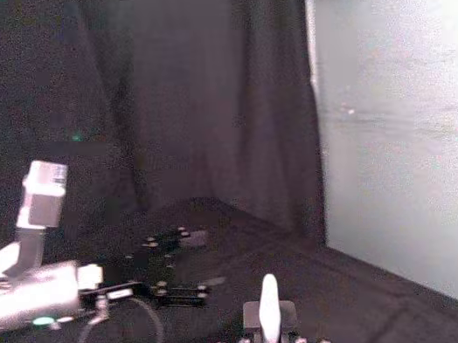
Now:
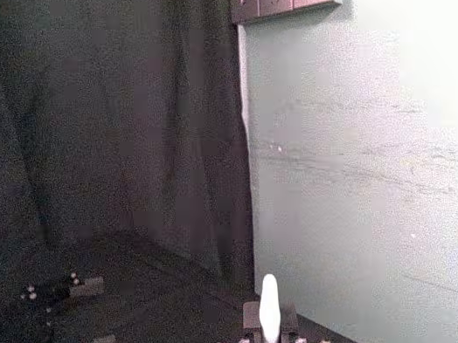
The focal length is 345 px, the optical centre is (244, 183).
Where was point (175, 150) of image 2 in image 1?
[247, 118]
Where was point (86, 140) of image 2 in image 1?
[168, 112]
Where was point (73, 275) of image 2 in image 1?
[181, 228]
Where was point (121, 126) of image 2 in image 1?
[198, 98]
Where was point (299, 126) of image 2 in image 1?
[372, 86]
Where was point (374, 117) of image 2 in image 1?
[456, 70]
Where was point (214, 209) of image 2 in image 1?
[286, 174]
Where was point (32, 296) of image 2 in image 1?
[153, 244]
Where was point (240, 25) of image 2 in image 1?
out of view
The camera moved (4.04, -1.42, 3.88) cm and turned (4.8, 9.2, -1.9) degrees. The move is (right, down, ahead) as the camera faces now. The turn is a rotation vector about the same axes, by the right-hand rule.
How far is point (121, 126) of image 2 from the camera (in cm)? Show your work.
Same point in image 1: (198, 98)
Lens distortion: small
Corrected for the turn = (198, 98) rotated by (-4.8, -9.2, 1.9) degrees = (144, 123)
Shift in x = 144 − 121 = 23 px
Pixels from centre = 144 − 244 = -100 px
Depth = (focal length × move right − pixels from centre × move ahead) / shift = (345 × 4.04 − (-100) × 3.88) / 23 = (1393.8 − (-388)) / 23 = 1781.8 / 23 = 77.5 cm
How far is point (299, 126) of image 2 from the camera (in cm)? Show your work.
Same point in image 1: (372, 86)
Lens distortion: small
Corrected for the turn = (372, 86) rotated by (-4.8, -9.2, 1.9) degrees = (313, 123)
Shift in x = 313 − 299 = 14 px
Pixels from centre = 313 − 244 = 69 px
Depth = (focal length × move right − pixels from centre × move ahead) / shift = (345 × 4.04 − 69 × 3.88) / 14 = (1393.8 − 267.72) / 14 = 1126.08 / 14 = 80.4 cm
